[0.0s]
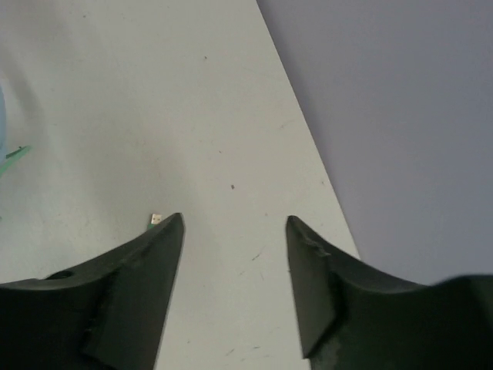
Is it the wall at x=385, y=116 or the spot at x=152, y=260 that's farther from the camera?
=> wall at x=385, y=116
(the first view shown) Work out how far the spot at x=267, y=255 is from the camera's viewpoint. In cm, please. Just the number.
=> 47.0
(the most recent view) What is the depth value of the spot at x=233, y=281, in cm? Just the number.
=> 42.7
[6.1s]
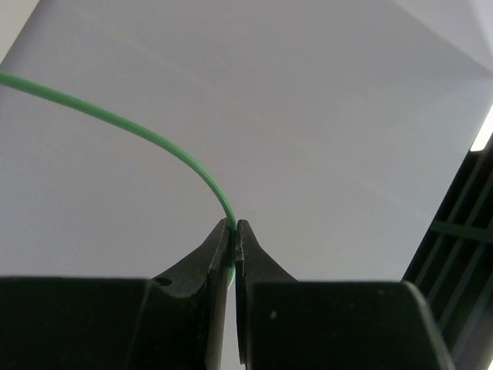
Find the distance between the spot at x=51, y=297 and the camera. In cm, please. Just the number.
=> 3.2
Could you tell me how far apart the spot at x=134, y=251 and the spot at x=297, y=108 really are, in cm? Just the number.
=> 45.9
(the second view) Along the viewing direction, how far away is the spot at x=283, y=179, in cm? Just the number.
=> 66.1
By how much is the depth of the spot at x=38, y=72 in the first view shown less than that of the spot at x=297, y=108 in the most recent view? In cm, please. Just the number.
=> 32.4
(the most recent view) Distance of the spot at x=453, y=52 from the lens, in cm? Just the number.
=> 71.0
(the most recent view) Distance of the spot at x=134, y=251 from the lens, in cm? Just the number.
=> 61.8
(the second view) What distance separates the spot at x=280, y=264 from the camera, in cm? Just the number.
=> 66.7
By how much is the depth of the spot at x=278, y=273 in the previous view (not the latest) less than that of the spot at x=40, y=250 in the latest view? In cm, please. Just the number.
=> 11.4
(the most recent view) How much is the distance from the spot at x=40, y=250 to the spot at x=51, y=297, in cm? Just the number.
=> 68.6
